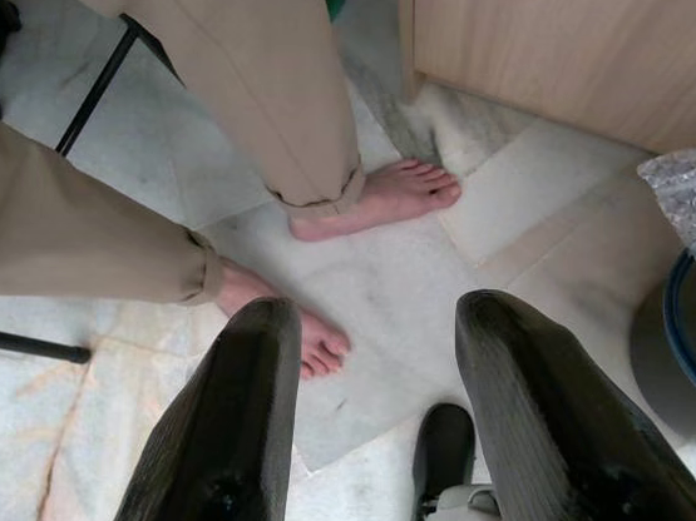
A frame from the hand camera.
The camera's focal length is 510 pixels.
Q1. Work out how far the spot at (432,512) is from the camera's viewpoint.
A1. 0.566 m

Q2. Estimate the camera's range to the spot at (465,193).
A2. 0.706 m

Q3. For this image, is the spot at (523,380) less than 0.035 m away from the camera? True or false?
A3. False

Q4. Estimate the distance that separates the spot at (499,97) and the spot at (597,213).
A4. 0.202 m

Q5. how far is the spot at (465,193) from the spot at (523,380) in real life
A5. 0.659 m

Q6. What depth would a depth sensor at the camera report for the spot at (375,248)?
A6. 0.703 m

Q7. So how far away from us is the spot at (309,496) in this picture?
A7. 0.640 m

